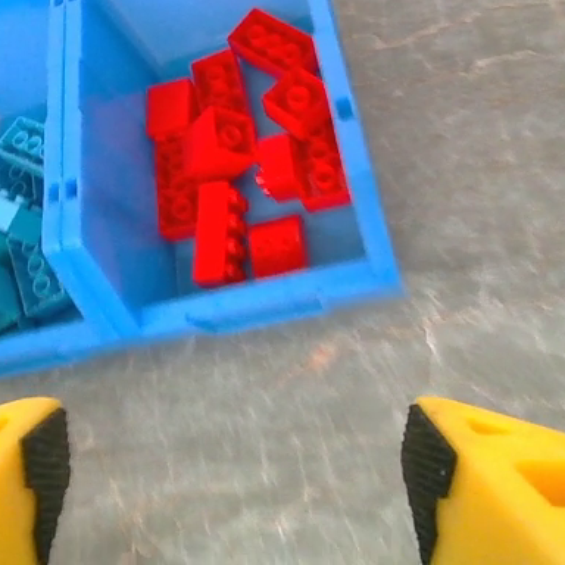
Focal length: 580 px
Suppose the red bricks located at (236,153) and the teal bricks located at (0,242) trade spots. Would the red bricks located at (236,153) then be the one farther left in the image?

Yes.

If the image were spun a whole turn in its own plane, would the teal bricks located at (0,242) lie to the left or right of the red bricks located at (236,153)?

Left.

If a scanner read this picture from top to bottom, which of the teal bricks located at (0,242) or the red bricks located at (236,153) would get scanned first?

The red bricks.

